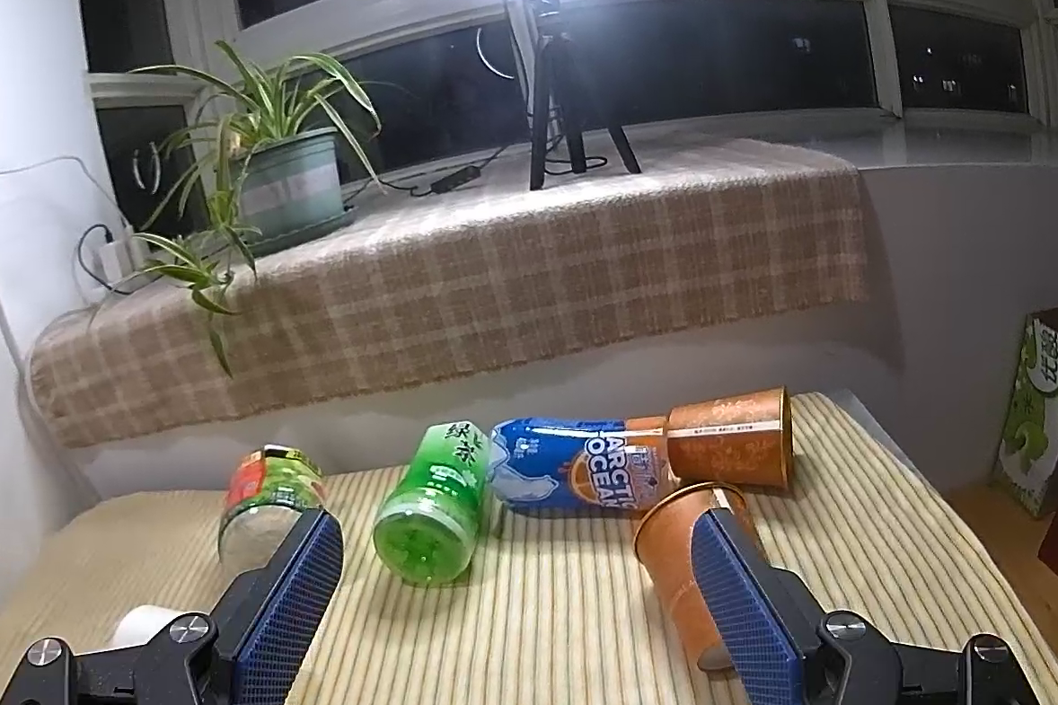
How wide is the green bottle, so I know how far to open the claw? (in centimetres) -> 5.3 centimetres
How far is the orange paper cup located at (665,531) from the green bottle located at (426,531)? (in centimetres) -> The distance is about 13.7 centimetres.
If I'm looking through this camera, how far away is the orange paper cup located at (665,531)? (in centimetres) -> Its depth is about 26.2 centimetres.
